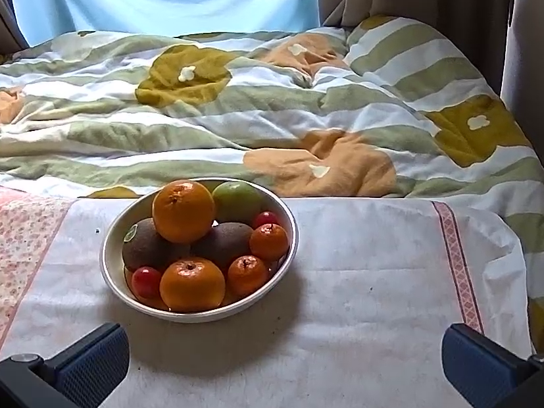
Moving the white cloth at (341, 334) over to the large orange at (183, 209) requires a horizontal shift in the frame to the left.
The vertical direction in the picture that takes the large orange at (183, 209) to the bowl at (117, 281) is down.
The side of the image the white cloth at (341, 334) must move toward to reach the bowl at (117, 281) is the left.
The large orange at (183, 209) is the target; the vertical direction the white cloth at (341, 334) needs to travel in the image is up.
